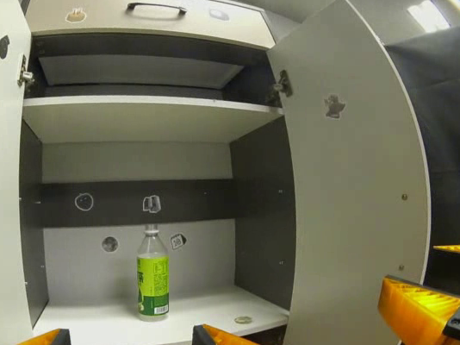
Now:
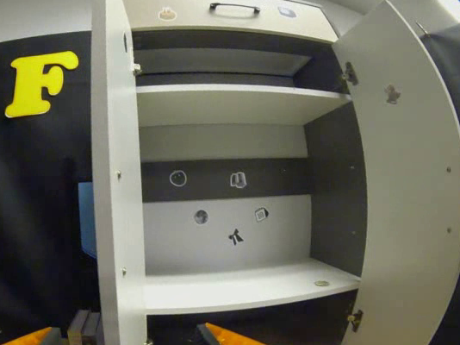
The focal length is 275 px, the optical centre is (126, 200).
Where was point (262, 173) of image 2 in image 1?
[179, 196]
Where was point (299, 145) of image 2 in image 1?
[223, 165]
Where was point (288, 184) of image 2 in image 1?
[209, 207]
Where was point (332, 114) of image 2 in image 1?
[262, 130]
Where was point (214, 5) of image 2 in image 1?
[132, 5]
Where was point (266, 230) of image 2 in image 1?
[184, 259]
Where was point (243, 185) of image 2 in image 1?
[157, 209]
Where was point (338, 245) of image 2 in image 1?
[264, 275]
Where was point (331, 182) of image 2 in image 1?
[258, 205]
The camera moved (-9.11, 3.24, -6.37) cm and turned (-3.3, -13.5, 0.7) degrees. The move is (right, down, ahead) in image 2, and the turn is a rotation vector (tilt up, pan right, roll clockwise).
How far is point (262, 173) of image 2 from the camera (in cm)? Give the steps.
Match in image 1: (179, 196)
Lens distortion: too large to triangulate
Estimated depth ≈ 70.2 cm
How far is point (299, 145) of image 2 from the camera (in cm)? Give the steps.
Match in image 1: (223, 165)
Lens distortion: too large to triangulate
Estimated depth ≈ 68.6 cm
